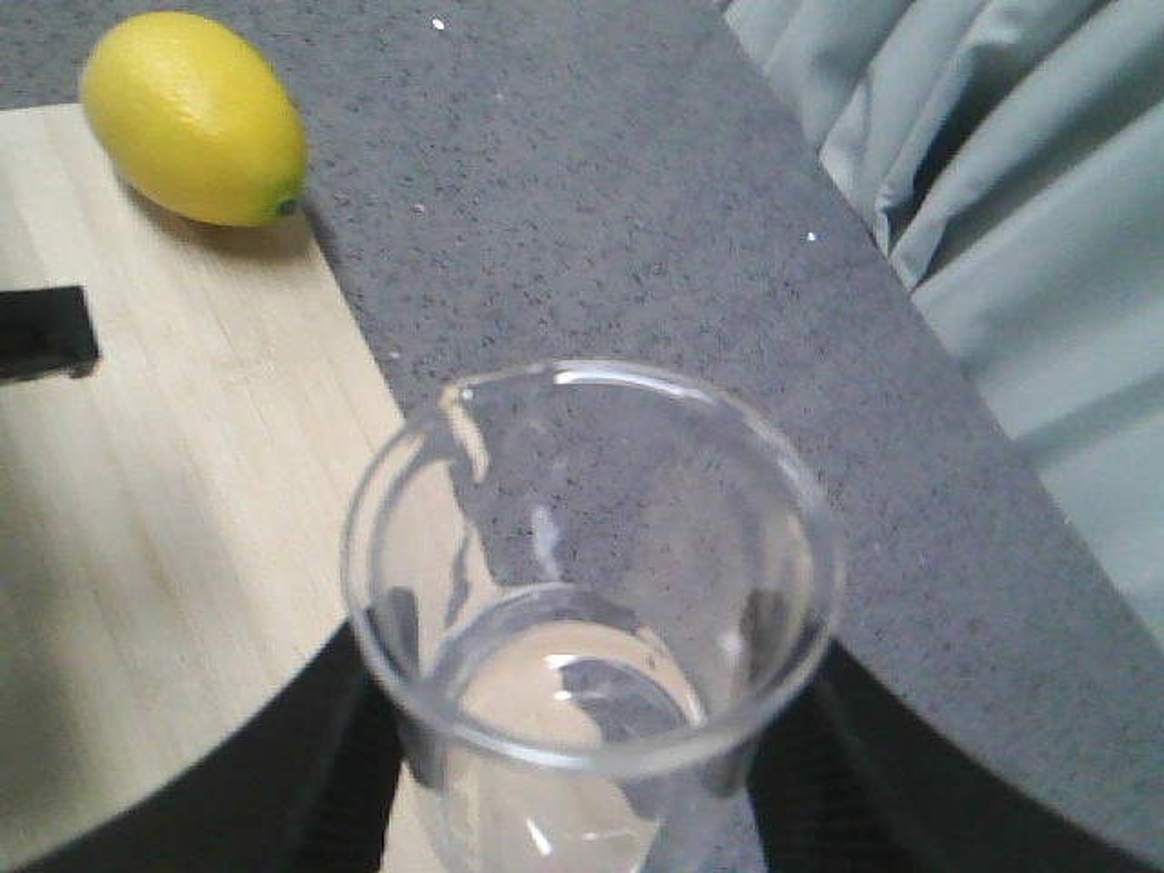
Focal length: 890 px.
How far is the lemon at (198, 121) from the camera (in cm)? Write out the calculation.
Physical size ~ 6.4 cm
Opposite edges: (120, 174), (273, 72)
Apparent size = sqrt((273 - 120)**2 + (174 - 72)**2) = 184 px
Distance from the camera = focal length * physical size / apparent size = 890 * 6.4 / 184 = 31.0 cm
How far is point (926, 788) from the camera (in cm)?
7.2
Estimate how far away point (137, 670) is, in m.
0.28
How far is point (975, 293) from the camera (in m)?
0.50
